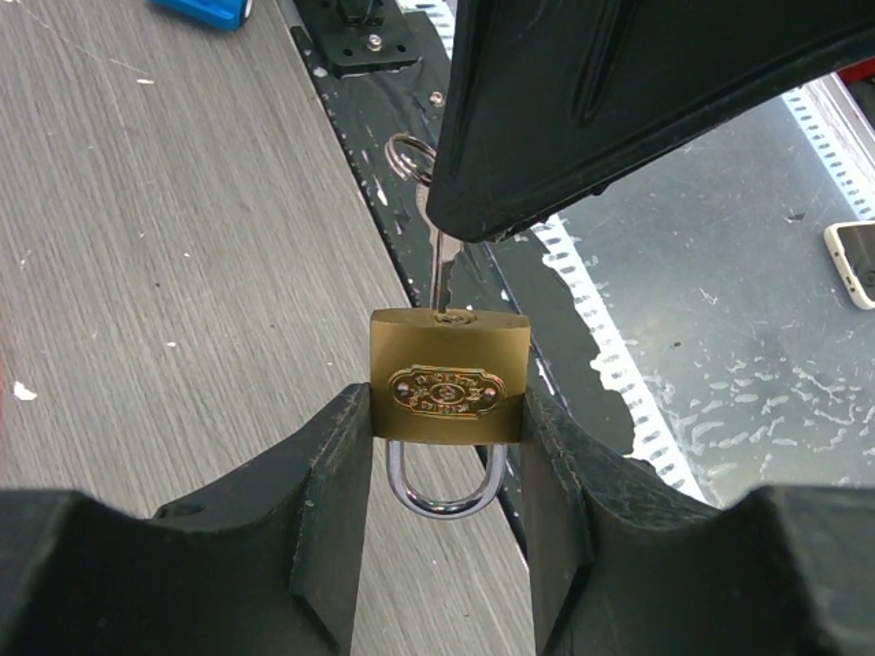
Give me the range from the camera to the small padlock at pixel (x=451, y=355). 13.3 cm
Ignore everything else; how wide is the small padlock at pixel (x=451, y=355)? 3.6 cm
